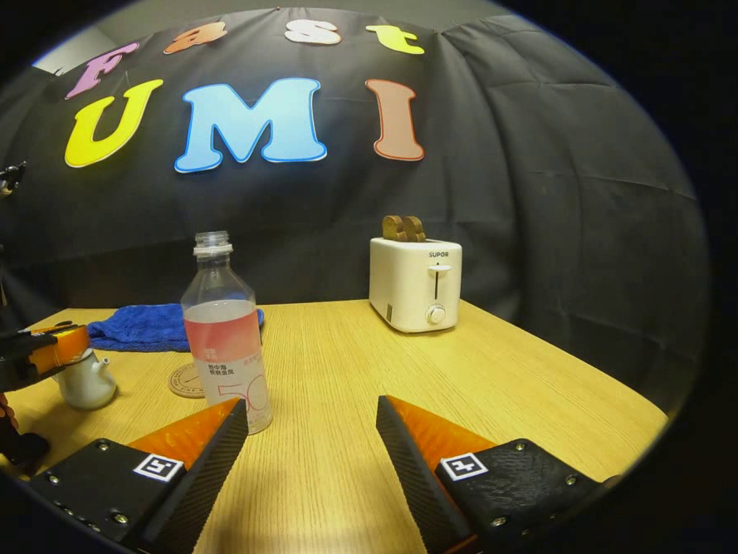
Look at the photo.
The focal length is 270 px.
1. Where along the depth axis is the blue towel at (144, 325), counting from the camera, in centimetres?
30.9
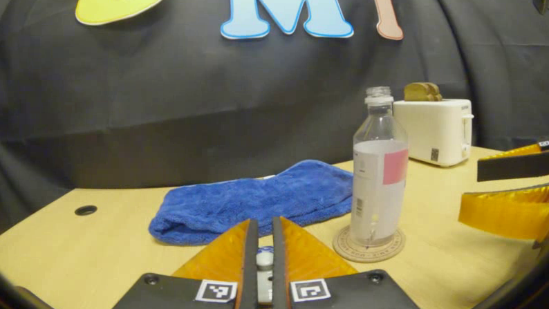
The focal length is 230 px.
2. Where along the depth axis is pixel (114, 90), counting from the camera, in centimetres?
42.3
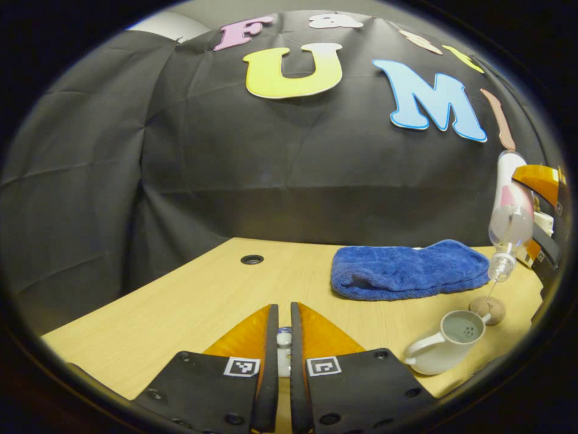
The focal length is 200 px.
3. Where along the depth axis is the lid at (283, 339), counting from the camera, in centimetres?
7.2
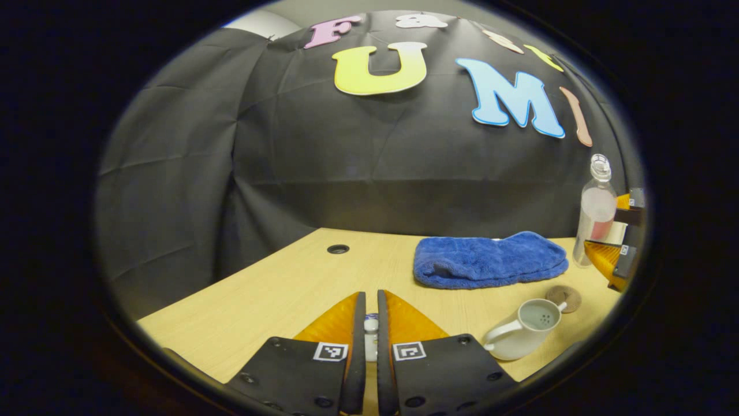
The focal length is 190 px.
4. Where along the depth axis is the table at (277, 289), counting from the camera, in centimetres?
29.9
